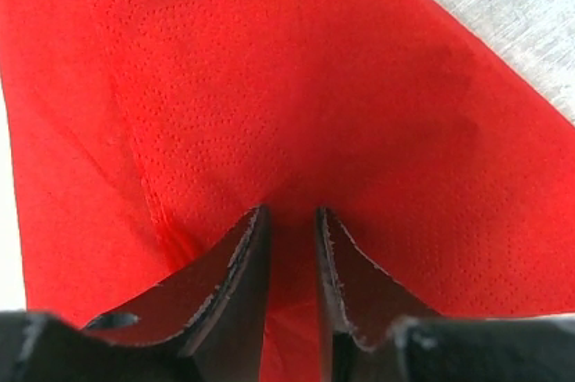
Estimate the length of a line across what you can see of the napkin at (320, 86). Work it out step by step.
Actual span ≈ 13.5 cm
Opposite edges: (9, 116), (509, 68)
Span in pixels = √((509 - 9)² + (116 - 68)²) = 502 px
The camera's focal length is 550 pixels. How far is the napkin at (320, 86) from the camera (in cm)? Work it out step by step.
Depth = focal length × actual span / span in pixels = 550 × 13.5 / 502 = 14.8 cm
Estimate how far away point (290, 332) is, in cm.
15.7
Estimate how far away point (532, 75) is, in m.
0.147
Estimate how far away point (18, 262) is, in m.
0.155
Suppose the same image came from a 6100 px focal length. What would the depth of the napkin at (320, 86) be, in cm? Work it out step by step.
Depth = focal length × actual span / span in pixels = 6100 × 13.5 / 502 = 164.0 cm
